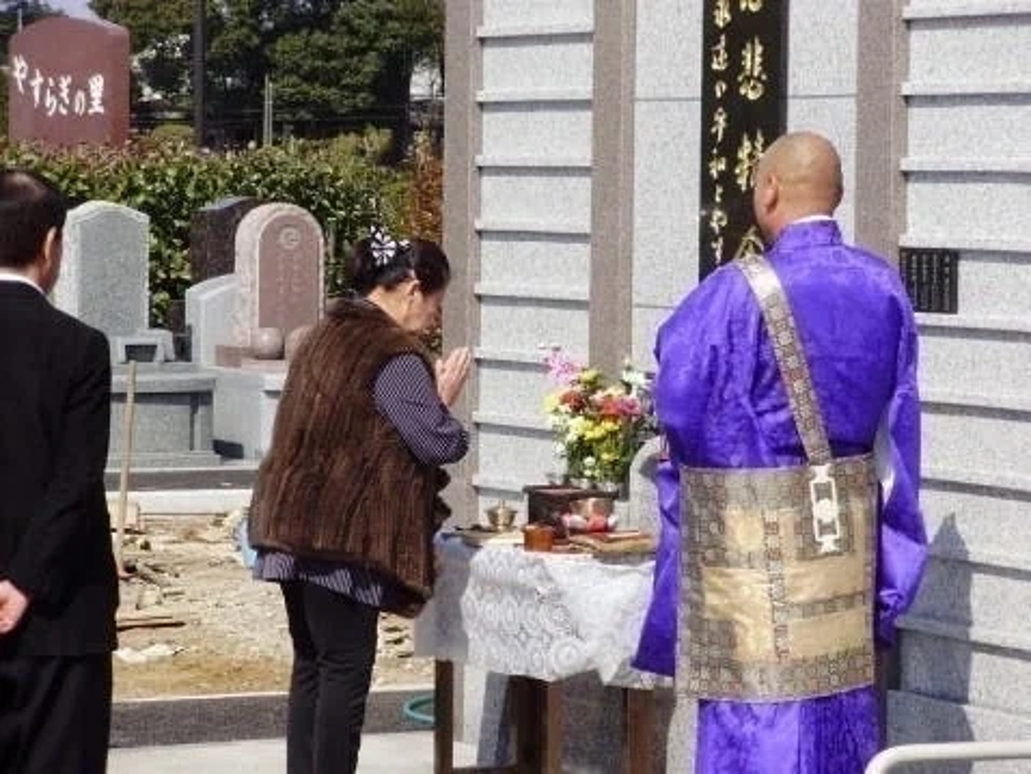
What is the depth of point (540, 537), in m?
7.64
